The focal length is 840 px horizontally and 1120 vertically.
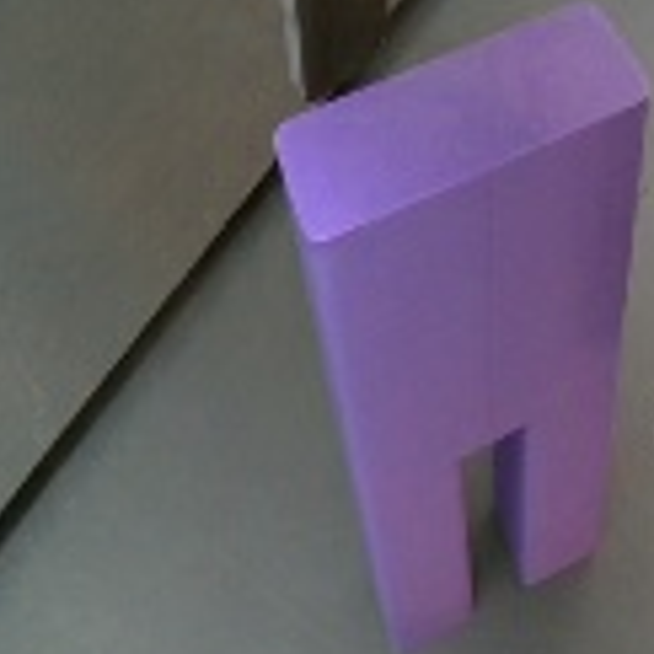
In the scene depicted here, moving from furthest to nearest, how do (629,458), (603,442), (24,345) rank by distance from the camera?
1. (24,345)
2. (629,458)
3. (603,442)

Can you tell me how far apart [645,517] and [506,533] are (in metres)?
0.034

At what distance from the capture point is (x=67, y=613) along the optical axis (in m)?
0.209

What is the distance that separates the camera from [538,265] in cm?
12.9

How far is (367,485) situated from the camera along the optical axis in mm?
148

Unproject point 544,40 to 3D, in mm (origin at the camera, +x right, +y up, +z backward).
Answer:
(33, 33, -126)

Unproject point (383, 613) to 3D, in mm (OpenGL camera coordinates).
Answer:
(13, -50, -193)

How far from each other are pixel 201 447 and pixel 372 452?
0.306 ft

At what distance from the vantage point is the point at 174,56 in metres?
0.251

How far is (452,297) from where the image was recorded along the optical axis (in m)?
0.127

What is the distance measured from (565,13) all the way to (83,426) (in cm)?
15.9

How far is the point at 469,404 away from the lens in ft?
0.470

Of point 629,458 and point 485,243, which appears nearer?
point 485,243

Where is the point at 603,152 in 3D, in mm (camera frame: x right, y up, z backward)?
(40, 19, -120)

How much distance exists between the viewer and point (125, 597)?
20.8 centimetres

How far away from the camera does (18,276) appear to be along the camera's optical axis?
22.5cm

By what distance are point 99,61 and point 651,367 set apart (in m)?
0.161

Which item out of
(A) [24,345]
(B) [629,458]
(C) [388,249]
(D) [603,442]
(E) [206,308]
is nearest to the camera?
(C) [388,249]

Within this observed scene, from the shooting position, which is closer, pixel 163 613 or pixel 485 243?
pixel 485 243

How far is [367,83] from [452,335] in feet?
0.552

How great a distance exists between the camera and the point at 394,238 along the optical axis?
0.384 feet

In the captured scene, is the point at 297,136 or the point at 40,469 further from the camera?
the point at 40,469

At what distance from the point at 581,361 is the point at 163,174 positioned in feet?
0.458
